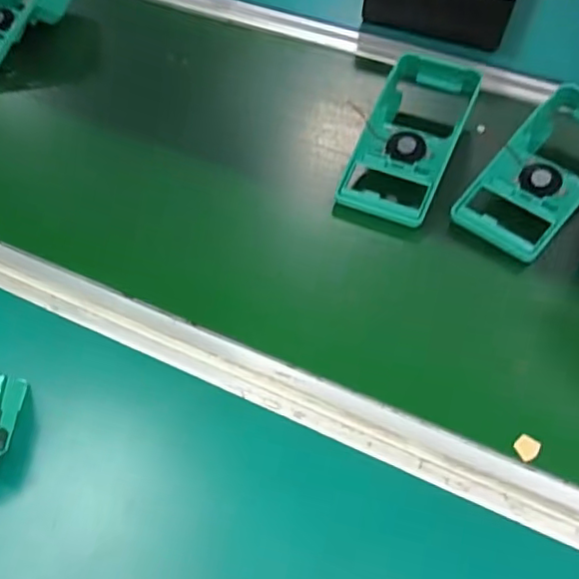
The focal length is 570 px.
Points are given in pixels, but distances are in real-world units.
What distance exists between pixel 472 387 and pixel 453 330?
0.280 feet

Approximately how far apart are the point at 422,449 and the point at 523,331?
0.467 m

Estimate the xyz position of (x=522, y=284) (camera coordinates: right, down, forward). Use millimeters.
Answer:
(301, 2, 777)

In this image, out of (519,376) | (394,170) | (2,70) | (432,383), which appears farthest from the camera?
(432,383)

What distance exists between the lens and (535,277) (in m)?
0.766

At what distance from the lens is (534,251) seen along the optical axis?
49.0cm

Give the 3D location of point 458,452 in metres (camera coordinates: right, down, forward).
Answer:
(0.109, 0.109, 0.369)

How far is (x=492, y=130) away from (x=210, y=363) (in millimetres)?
422

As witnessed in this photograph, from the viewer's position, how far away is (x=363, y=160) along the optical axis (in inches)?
21.29

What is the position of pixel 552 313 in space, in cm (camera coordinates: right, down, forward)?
(33.2, 4.0, 75.7)

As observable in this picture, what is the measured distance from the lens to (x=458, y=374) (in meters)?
0.832

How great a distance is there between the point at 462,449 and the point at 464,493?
1.14 inches

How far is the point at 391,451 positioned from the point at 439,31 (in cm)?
52.7

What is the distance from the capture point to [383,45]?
706mm

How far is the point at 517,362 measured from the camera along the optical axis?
78.0 centimetres

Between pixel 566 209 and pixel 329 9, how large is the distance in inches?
21.41

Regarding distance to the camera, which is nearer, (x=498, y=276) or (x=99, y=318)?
(x=99, y=318)

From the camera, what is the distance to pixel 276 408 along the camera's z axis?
38.4 cm

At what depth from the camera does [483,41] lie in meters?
0.700

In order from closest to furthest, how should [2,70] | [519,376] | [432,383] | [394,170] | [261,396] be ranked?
1. [261,396]
2. [394,170]
3. [2,70]
4. [519,376]
5. [432,383]

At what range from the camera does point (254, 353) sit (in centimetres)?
41.7

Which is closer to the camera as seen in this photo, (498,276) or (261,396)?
(261,396)

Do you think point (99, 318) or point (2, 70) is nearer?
point (99, 318)
